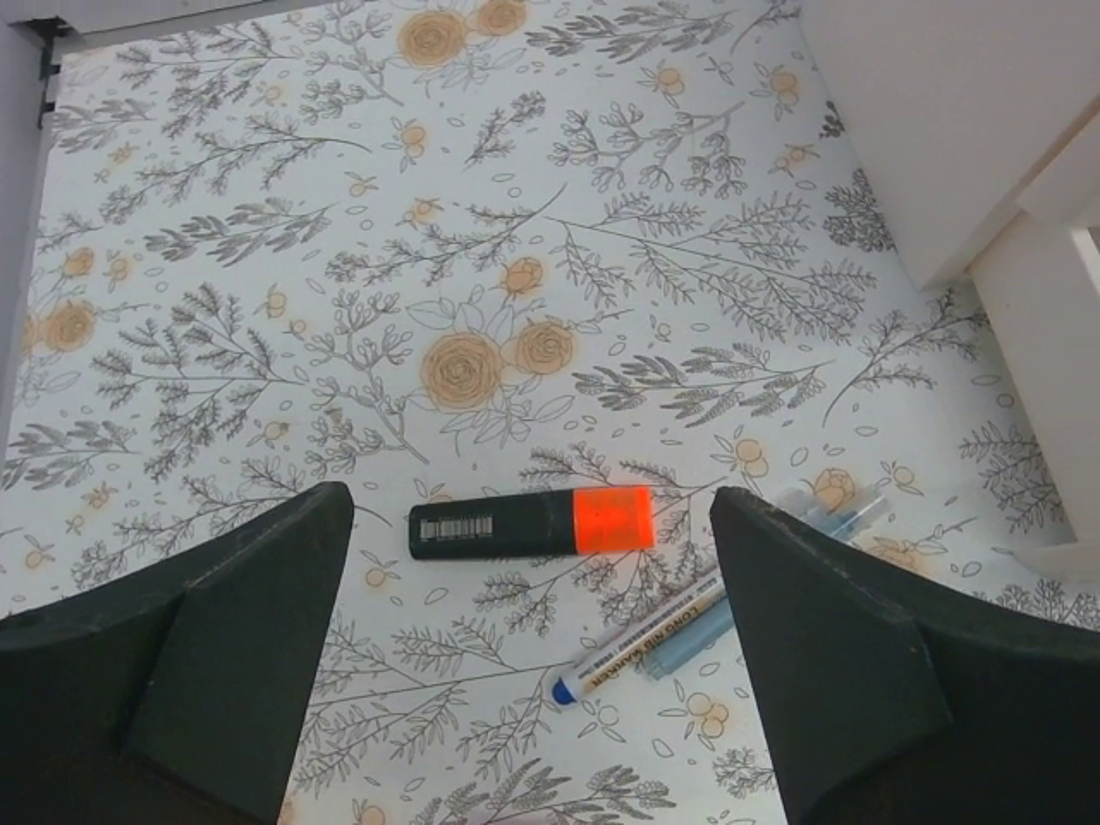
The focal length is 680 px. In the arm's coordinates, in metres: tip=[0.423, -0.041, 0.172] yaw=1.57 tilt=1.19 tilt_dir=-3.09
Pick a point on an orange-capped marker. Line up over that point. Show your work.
Orange-capped marker: at (605, 519)
Where the gripper would land: (575, 567)
Error right in the picture ≈ 0.014 m
Error up in the picture ≈ 0.017 m
Picture right, in the arm's axes = (cos(yaw), sin(yaw)) = (cos(1.57), sin(1.57)) = (0.001, 1.000)
Picture up, in the arm's axes = (-sin(yaw), cos(yaw)) = (-1.000, 0.001)
Move = error right * picture right + error up * picture up = 0.014 * (0.001, 1.000) + 0.017 * (-1.000, 0.001) = (-0.017, 0.014) m
New position = tip + move = (0.423, -0.041) + (-0.017, 0.014) = (0.406, -0.027) m
Length of the move = sqrt((-0.017)^2 + 0.014^2) = 0.022 m
Lined up already (within 0.02 m)? 0.022 >= 0.02, so no
